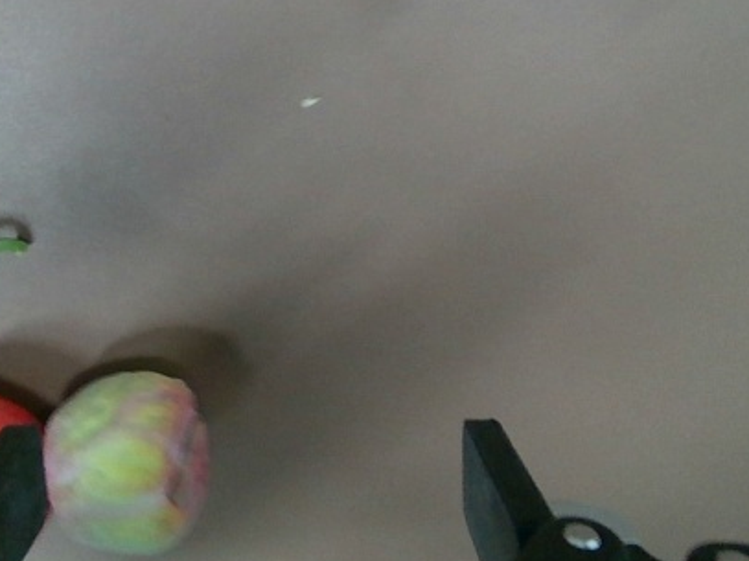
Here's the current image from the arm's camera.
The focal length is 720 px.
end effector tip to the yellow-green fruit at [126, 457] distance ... 15 cm
